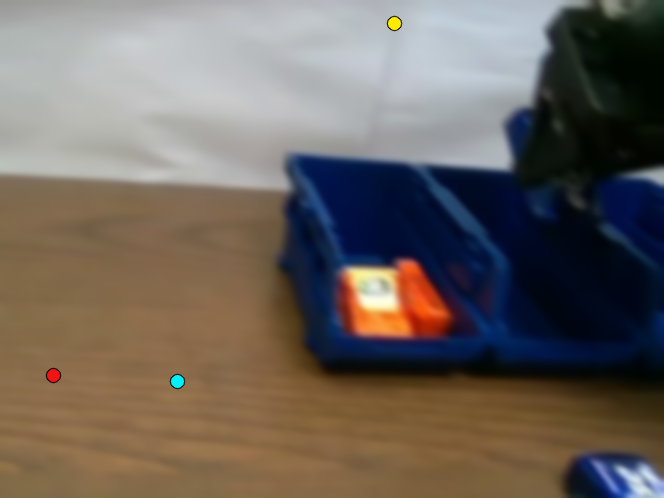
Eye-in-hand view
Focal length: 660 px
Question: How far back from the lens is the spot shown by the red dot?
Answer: Approximately 345 millimeters.

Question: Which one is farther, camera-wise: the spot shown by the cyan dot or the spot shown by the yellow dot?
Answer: The spot shown by the yellow dot.

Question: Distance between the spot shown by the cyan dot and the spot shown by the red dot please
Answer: approx 70 millimeters

